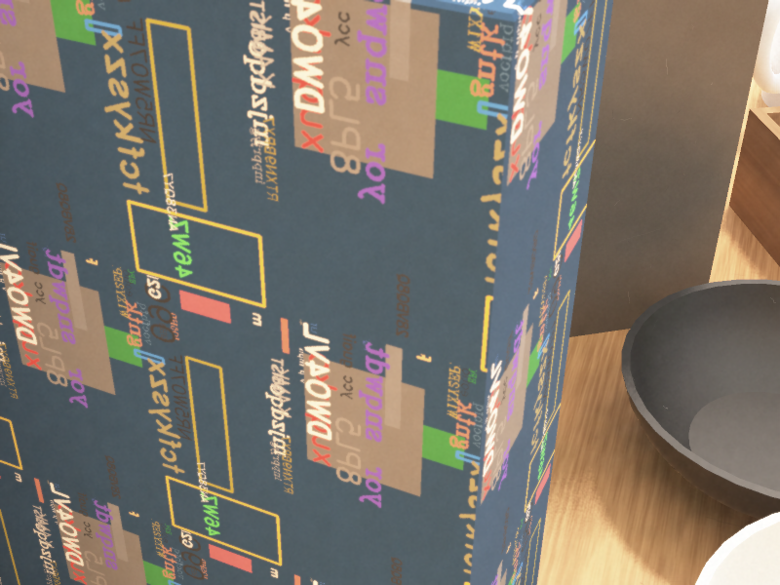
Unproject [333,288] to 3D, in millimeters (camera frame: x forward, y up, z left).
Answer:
(207, 1, 10)

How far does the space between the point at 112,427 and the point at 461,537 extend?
8.4cm

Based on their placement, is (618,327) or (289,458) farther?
(618,327)

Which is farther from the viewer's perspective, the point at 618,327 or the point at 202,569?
the point at 618,327

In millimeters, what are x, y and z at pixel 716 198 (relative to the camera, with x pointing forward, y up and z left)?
(440, 36, -124)

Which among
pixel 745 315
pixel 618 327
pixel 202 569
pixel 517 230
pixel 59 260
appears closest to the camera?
pixel 517 230

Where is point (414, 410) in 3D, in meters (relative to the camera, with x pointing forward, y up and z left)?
(0.215, -0.022, -0.005)

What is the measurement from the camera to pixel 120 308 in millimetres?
235

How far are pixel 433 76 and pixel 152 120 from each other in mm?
56

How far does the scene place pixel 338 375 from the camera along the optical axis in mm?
219

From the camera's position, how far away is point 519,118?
0.592 ft

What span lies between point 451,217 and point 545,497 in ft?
0.425

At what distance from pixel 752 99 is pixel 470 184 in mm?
501

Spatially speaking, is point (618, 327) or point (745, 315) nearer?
point (745, 315)

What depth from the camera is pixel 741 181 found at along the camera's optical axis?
1.747 ft

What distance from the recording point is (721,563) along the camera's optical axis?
318 mm

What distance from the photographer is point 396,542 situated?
0.238 m

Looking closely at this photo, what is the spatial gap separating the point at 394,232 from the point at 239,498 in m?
0.087

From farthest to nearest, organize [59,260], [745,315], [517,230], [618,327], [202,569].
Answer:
[618,327], [745,315], [202,569], [59,260], [517,230]

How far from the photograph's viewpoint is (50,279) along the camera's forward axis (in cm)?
23.9

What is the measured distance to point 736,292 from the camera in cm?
43.3

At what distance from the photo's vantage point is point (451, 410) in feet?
0.694

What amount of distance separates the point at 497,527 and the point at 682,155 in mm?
220
